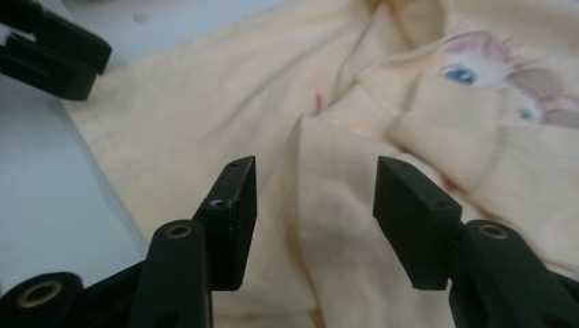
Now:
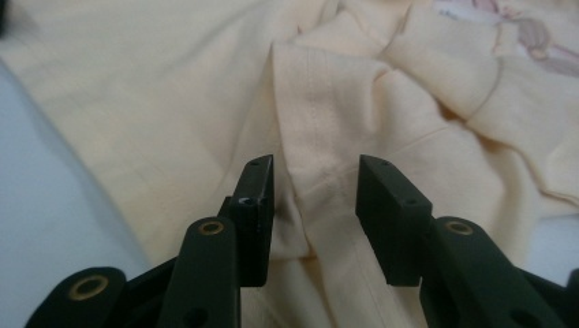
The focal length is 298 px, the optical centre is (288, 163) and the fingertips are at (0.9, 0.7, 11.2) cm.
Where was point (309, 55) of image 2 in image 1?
[327, 133]
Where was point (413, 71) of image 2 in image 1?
[418, 148]
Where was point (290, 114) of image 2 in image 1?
[308, 185]
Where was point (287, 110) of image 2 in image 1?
[306, 182]
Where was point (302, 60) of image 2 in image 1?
[321, 139]
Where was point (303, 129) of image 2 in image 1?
[319, 198]
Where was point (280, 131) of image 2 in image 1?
[300, 202]
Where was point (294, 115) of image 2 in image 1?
[312, 187]
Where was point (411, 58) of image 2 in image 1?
[417, 136]
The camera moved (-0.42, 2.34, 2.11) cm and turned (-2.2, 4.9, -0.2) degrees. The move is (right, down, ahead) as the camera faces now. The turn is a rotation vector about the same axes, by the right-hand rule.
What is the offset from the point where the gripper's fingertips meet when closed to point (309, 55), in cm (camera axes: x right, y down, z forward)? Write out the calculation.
Same point in image 1: (327, 133)
Lens distortion: small
Corrected for the turn = (327, 133) rotated by (2.2, -4.9, 0.2) degrees = (302, 122)
Parallax in y = 122 - 55 = 67 px
Pixels from centre = 122 - 163 = -41 px
Depth = (focal length * move down - pixels from centre * move ahead) / parallax = (298 * 2.34 - (-41) * 2.11) / 67 = (697.32 - (-86.51)) / 67 = 783.83 / 67 = 11.7 cm
Right of the camera = (x - centre x) * depth / focal length = (309 - 288) * 11.7 / 298 = 0.8 cm
Down from the camera = (y - centre y) * depth / focal length = (55 - 163) * 11.7 / 298 = -4.2 cm
From the fingertips = (right, down, depth) - fingertips = (0.8, -4.2, 11.7) - (0.9, 0.7, 11.2) = (-0.1, -4.9, 0.5) cm
Between the fingers? no
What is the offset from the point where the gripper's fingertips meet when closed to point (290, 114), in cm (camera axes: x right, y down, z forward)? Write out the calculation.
Same point in image 1: (308, 185)
Lens distortion: small
Corrected for the turn = (308, 185) rotated by (2.2, -4.9, 0.2) degrees = (282, 174)
Parallax in y = 174 - 114 = 60 px
Pixels from centre = 174 - 163 = 11 px
Depth = (focal length * move down - pixels from centre * move ahead) / parallax = (298 * 2.34 - 11 * 2.11) / 60 = (697.32 - 23.21) / 60 = 674.11 / 60 = 11.2 cm
Right of the camera = (x - centre x) * depth / focal length = (290 - 288) * 11.2 / 298 = 0.1 cm
Down from the camera = (y - centre y) * depth / focal length = (114 - 163) * 11.2 / 298 = -1.8 cm
From the fingertips = (right, down, depth) - fingertips = (0.1, -1.8, 11.2) - (0.9, 0.7, 11.2) = (-0.8, -2.5, 0.0) cm
Between the fingers? no
